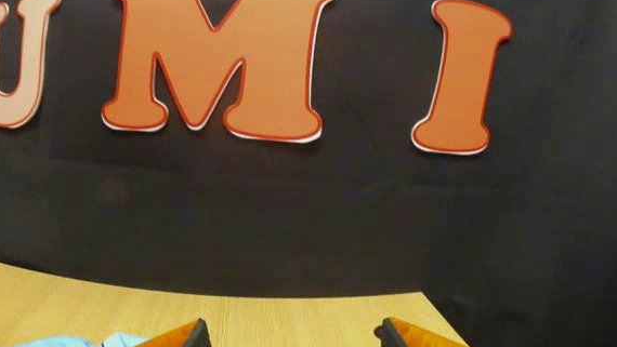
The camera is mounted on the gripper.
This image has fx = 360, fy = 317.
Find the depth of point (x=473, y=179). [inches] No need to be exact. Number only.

24

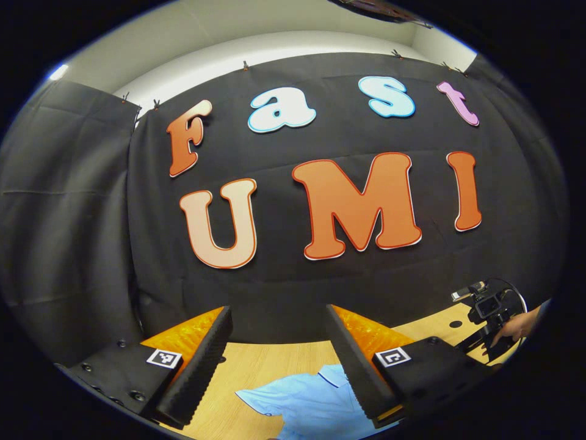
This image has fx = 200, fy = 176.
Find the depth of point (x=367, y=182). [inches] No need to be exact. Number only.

21

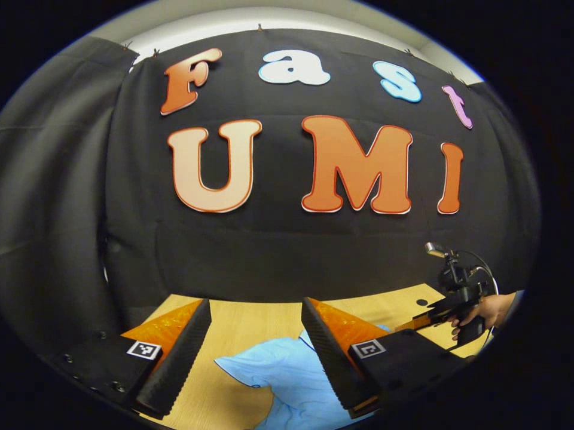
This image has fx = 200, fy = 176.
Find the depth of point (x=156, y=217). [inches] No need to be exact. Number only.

23

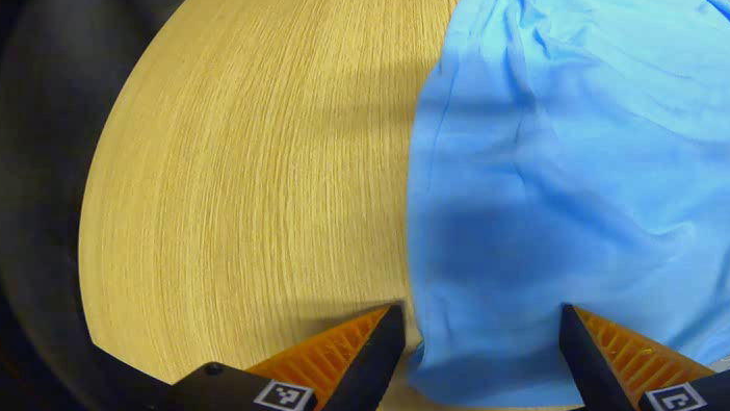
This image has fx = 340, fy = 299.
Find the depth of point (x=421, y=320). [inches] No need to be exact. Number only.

6

